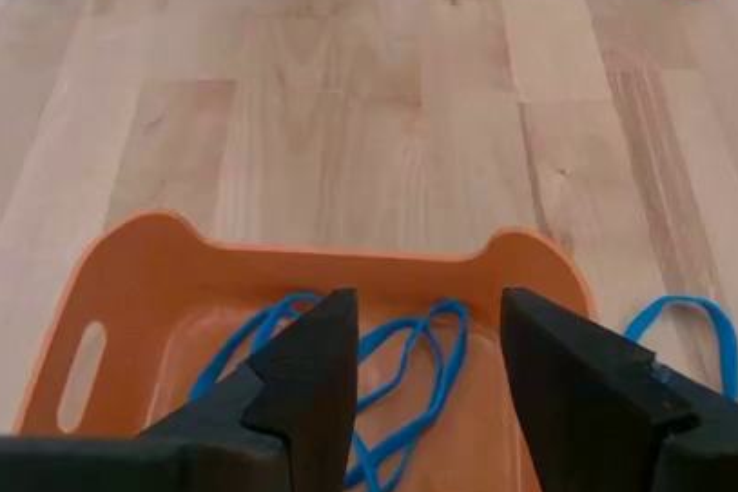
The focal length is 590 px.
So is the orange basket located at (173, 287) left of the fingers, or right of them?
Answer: left
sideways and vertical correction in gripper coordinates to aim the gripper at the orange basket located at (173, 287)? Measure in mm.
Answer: left: 84; down: 39
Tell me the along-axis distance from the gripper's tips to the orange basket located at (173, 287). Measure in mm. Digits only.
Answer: 94
